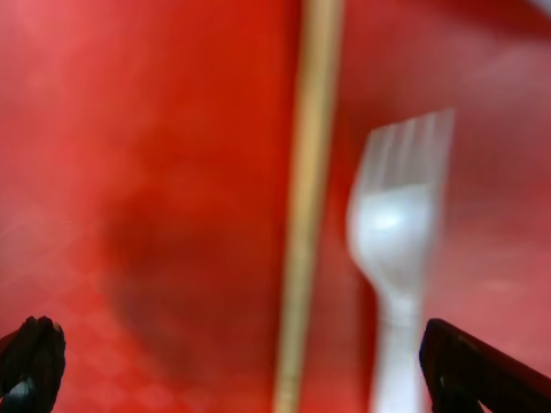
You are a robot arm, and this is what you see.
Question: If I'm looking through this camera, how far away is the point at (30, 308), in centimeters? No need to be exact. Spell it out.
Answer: eleven centimetres

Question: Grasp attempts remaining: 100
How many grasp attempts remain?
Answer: 100 grasp attempts

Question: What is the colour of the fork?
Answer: White

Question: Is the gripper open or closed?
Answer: Open

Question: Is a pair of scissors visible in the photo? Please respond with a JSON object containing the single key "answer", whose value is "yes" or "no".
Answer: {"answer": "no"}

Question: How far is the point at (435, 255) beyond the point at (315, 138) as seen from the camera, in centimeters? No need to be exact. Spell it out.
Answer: three centimetres

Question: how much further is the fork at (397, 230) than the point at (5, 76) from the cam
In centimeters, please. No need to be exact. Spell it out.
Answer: three centimetres

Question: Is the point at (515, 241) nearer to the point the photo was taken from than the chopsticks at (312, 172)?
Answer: no

